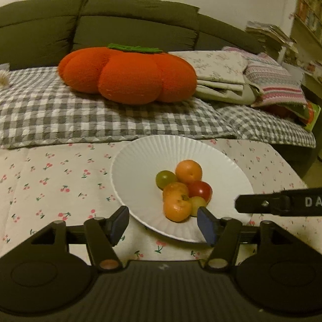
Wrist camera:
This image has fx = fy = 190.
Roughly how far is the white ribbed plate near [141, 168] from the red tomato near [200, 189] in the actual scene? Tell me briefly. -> Best guess: 0.095 metres.
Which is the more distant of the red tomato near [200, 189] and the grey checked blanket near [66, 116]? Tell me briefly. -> It would be the grey checked blanket.
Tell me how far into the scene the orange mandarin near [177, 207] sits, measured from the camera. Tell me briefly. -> Looks like 0.206 metres.
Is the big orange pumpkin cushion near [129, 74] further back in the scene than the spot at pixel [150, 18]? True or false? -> false
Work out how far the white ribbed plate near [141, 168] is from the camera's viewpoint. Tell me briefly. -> Around 0.281 metres.
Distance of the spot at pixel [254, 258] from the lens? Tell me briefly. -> I'd estimate 0.057 metres.
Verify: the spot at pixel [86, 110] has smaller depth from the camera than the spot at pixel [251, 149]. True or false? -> true
